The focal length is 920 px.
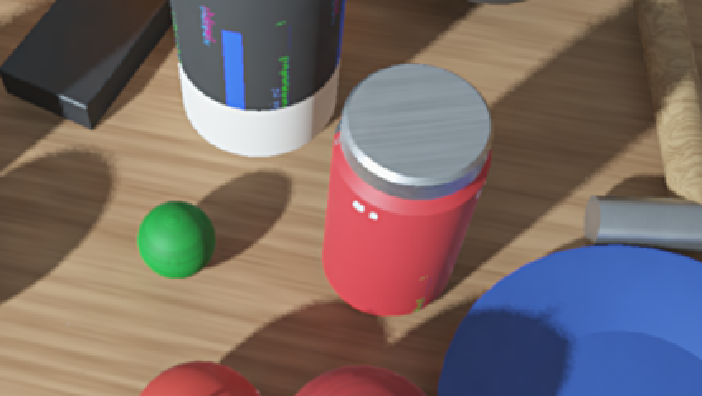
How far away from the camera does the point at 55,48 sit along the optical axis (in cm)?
51.7

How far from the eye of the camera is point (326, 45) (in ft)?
1.522

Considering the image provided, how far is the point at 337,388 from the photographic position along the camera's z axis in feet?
1.239

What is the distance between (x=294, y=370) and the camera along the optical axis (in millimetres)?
448

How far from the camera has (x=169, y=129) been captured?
20.45 inches

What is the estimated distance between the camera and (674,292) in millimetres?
473

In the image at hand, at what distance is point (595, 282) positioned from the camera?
1.549ft

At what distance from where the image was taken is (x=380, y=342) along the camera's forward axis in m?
0.459

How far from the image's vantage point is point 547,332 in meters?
0.461
